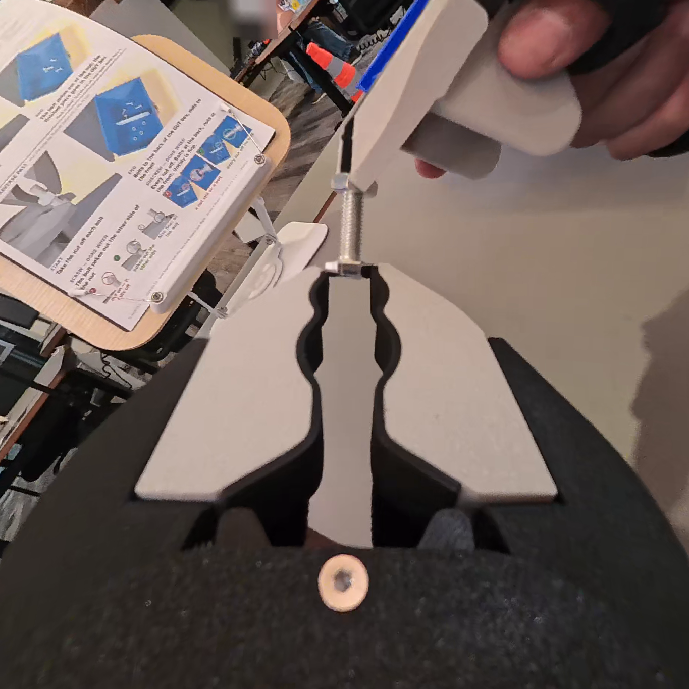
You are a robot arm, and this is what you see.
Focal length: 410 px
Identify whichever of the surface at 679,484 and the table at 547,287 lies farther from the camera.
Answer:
the table at 547,287
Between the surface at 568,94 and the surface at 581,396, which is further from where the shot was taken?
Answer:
the surface at 581,396
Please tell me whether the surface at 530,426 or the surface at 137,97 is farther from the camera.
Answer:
the surface at 137,97
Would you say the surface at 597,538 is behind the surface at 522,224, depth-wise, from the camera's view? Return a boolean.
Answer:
false
